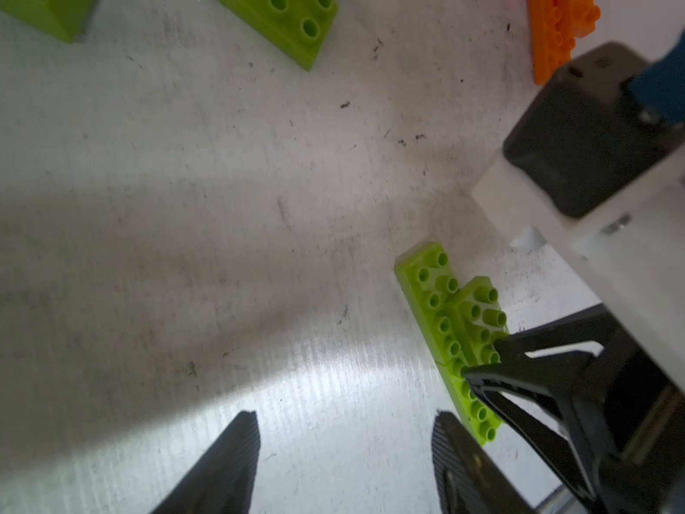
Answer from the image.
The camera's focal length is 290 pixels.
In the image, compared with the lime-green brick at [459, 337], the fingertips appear lower.
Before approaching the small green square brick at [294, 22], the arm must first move 2 centimetres left and 12 centimetres up.
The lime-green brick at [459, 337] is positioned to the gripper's right.
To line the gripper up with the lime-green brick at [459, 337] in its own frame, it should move 7 centimetres right and 3 centimetres down.
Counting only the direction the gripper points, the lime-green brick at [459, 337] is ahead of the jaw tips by 7 centimetres.
